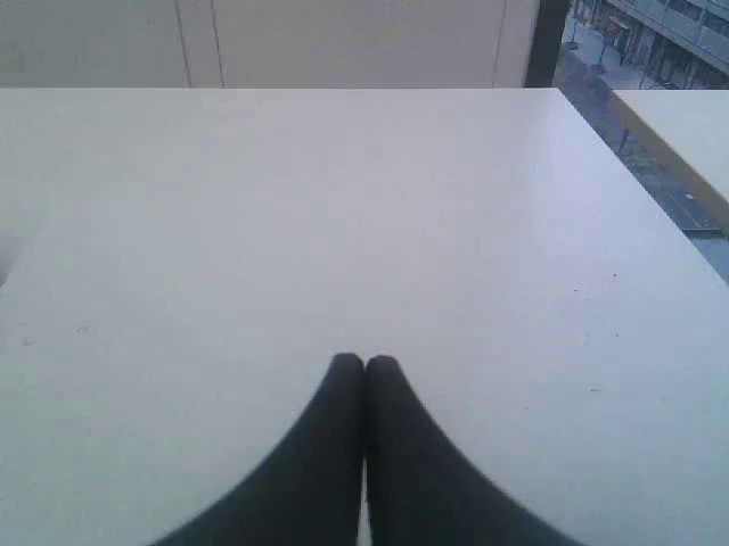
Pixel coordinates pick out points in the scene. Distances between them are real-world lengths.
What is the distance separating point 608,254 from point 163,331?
1.046 feet

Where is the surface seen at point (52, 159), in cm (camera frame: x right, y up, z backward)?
(-30.0, 8.6, -54.8)

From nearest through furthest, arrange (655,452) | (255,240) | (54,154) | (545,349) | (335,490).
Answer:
(335,490) < (655,452) < (545,349) < (255,240) < (54,154)

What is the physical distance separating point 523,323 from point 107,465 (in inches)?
9.79

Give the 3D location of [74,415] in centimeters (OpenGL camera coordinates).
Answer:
(-15.4, -8.9, -30.2)

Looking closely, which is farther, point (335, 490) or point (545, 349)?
point (545, 349)

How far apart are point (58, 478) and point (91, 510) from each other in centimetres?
2.7

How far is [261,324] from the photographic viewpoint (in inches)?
14.11

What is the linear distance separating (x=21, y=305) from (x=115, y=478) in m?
0.165

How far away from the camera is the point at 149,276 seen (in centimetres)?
39.9

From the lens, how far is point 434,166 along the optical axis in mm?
535

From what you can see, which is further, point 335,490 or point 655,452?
point 655,452

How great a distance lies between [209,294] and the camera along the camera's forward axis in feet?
1.257

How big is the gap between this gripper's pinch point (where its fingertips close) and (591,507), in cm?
19.5

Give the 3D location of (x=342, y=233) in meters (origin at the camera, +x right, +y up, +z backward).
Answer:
(-0.016, 0.012, -0.443)

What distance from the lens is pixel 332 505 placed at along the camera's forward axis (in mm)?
66

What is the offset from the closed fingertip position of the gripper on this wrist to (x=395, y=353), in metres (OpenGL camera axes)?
(0.020, -0.031, -0.218)

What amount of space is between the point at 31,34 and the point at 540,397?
768mm

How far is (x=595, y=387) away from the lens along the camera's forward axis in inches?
12.51

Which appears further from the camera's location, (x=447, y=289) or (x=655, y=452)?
(x=447, y=289)

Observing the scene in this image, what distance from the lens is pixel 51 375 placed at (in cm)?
32.5

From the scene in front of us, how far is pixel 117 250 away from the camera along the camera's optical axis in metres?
0.425

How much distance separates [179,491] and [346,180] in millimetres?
313

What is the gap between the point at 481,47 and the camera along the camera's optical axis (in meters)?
0.810

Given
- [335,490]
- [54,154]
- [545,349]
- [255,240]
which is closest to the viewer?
[335,490]

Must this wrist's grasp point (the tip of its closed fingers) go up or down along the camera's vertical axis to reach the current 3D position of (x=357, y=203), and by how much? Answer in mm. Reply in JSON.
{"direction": "up", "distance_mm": 71}

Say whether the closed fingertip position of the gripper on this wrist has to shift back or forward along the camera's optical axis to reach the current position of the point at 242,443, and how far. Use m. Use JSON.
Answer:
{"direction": "forward", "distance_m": 0.168}
